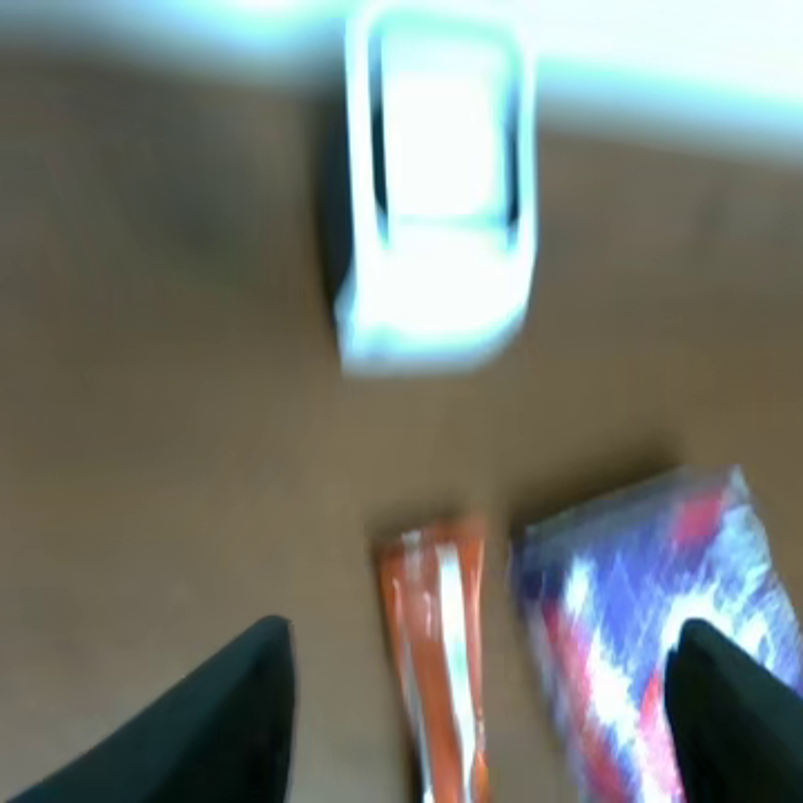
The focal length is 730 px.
Prompt: Camera view: the orange packet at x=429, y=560 left or right of the gripper? Return JSON.
Response: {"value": "left"}

Prompt: What is the depth value of the orange packet (centimeters)? A rough figure will do. Return JSON.
Response: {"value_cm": 34}

